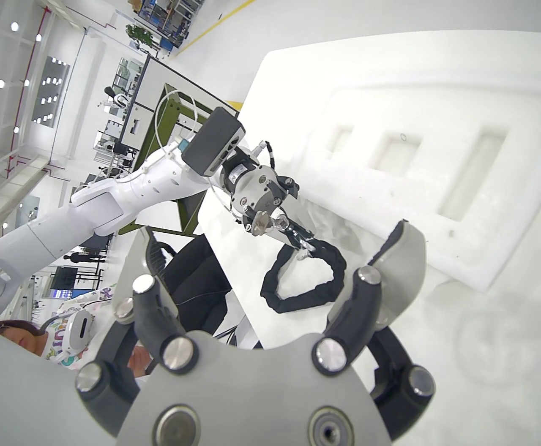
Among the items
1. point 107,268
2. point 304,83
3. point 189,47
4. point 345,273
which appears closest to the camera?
point 345,273

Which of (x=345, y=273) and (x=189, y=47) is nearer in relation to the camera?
(x=345, y=273)

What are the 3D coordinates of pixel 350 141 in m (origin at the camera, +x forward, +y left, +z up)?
(0.294, -0.130, 0.110)

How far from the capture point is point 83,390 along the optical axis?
55mm

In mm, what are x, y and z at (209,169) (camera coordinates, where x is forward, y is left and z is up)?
(207, 54, 47)

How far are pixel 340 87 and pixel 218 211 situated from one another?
1.507 ft

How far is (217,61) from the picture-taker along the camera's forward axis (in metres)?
2.755

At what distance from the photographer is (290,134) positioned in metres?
0.436

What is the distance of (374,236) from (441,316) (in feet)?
0.381

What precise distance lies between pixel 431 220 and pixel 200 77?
402.3 cm

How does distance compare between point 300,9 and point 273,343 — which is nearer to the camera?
point 273,343

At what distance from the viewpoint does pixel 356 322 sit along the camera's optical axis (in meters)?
0.060

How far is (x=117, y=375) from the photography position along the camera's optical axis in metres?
0.065

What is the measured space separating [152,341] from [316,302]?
0.289m

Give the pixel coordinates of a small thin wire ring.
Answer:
(403,137)

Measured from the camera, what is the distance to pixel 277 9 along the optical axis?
181.5cm

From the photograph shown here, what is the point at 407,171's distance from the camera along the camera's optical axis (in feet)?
0.756

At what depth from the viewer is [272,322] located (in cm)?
39.2
